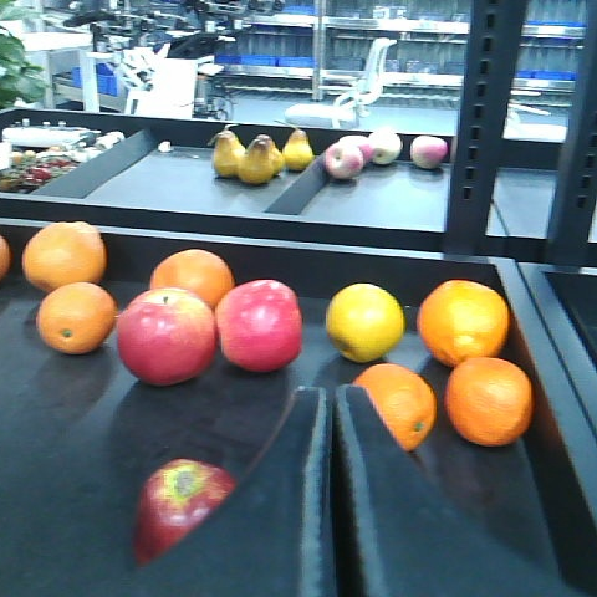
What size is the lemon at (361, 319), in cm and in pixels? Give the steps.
Real span ≈ 8.1 cm
Opposite edges: (336, 294), (390, 348)
Span in the image = √((390 - 336)² + (348 - 294)²) = 76 px
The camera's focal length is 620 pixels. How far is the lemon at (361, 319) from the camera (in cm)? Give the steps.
Depth = focal length · real span / span in the image = 620 · 8.1 / 76 = 66.1 cm
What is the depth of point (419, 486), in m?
0.083
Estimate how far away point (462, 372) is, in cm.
54.7
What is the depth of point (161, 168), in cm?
138.3
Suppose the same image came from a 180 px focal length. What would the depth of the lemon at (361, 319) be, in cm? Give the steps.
Depth = focal length · real span / span in the image = 180 · 8.1 / 76 = 19.2 cm
